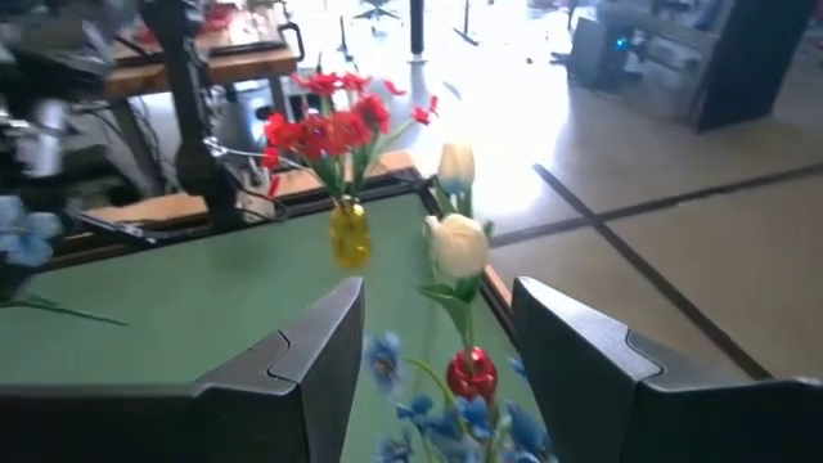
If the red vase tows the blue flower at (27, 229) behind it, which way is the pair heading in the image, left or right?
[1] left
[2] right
2
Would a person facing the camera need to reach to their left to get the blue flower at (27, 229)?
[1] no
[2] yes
1
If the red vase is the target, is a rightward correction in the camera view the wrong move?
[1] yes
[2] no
2
